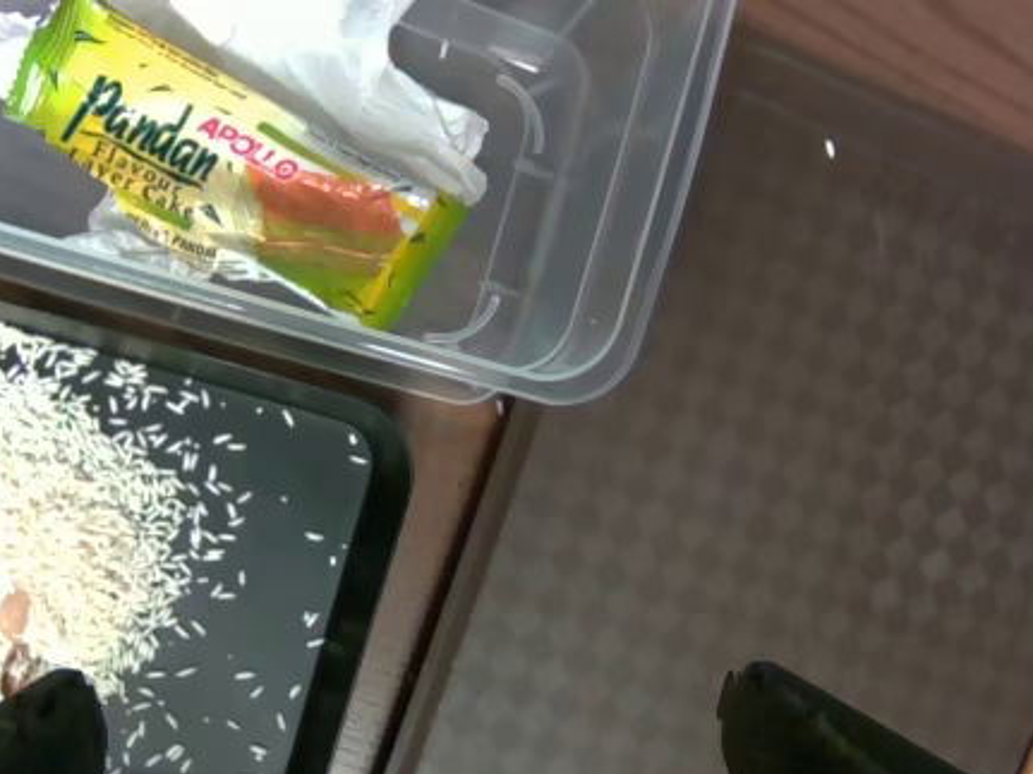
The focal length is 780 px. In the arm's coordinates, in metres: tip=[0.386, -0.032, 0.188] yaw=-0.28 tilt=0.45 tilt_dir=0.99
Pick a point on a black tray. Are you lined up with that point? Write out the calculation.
Black tray: pixel (329, 492)
Going straight down, the gripper lands at: (328, 510)
Offset right in the picture ≈ 0.000 m
Offset up in the picture ≈ 0.006 m
Picture right, in the arm's axes = (cos(yaw), sin(yaw)) = (cos(-0.28), sin(-0.28)) = (0.961, -0.276)
Picture up, in the arm's axes = (-sin(yaw), cos(yaw)) = (0.276, 0.961)
Move = offset right × picture right + offset up × picture up = 0.000 × (0.961, -0.276) + 0.006 × (0.276, 0.961) = (0.002, 0.006) m
New position = tip + move = (0.386, -0.032) + (0.002, 0.006) = (0.388, -0.026) m
Length of the move = √(0.002² + 0.006²) = 0.006 m
Lined up (within 0.02 m)? 0.006 < 0.02, so yes
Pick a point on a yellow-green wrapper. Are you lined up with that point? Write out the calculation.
Yellow-green wrapper: pixel (233, 180)
Going straight down, the gripper lands at: (328, 510)
Offset right in the picture ≈ -0.032 m
Offset up in the picture ≈ 0.109 m
Picture right, in the arm's axes = (cos(yaw), sin(yaw)) = (cos(-0.28), sin(-0.28)) = (0.961, -0.276)
Picture up, in the arm's axes = (-sin(yaw), cos(yaw)) = (0.276, 0.961)
Move = offset right × picture right + offset up × picture up = -0.032 × (0.961, -0.276) + 0.109 × (0.276, 0.961) = (-0.001, 0.114) m
New position = tip + move = (0.386, -0.032) + (-0.001, 0.114) = (0.385, 0.082) m
Length of the move = √((-0.001)² + 0.114²) = 0.114 m
Lined up (within 0.02 m)? 0.114 ≥ 0.02, so no
